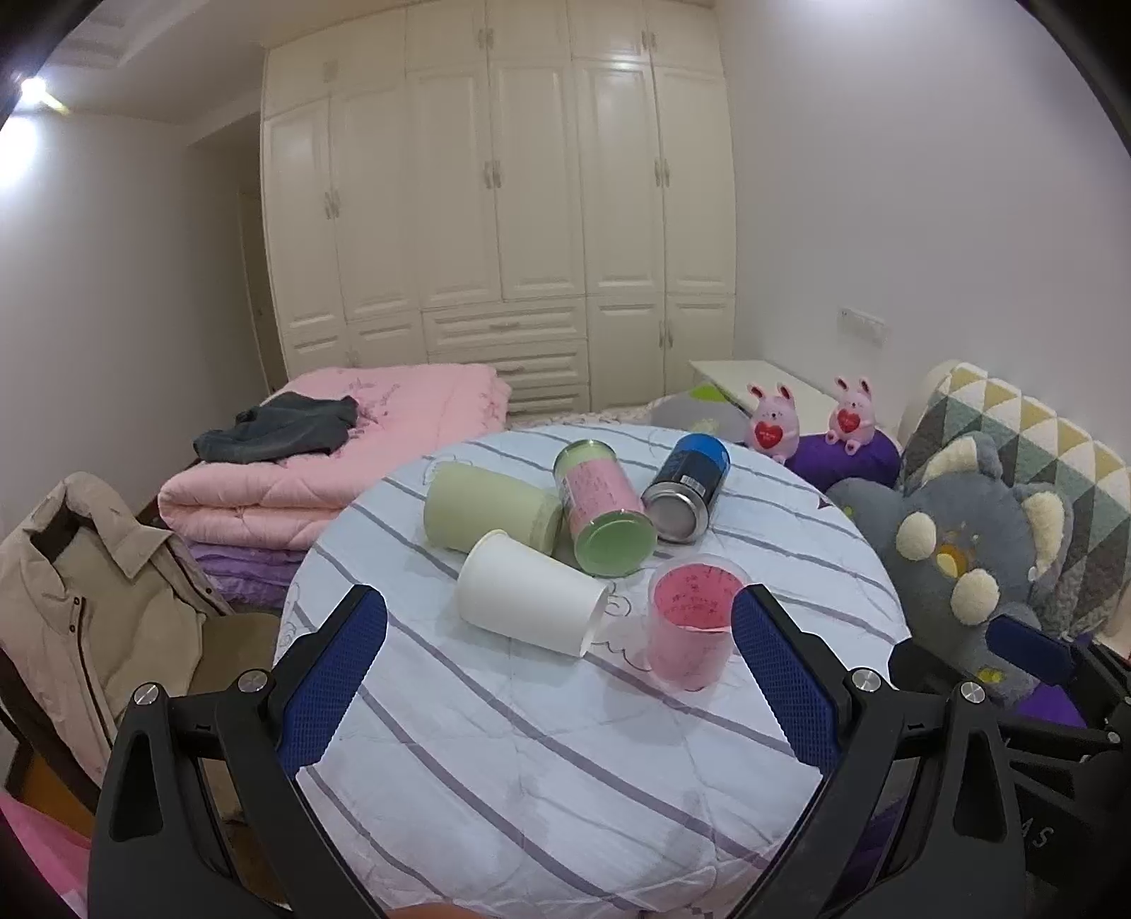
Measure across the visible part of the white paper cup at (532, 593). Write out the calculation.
Actual size: about 5.9 cm
Edges: (510, 639), (550, 557)
Size in the image = sqrt((550 - 510)^2 + (639 - 557)^2) = 91 px
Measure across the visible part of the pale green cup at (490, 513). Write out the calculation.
Actual size: about 11.3 cm
Edges: (424, 499), (560, 528)
Size in the image = sqrt((560 - 424)^2 + (528 - 499)^2) = 139 px
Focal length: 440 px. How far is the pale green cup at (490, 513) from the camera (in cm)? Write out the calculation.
Distance = focal length * actual size / size in the image = 440 * 11.3 / 139 = 35.8 cm
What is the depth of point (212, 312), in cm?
232.6
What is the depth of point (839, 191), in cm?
102.8
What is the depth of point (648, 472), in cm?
48.1
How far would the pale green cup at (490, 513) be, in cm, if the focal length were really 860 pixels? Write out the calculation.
Distance = focal length * actual size / size in the image = 860 * 11.3 / 139 = 69.9 cm
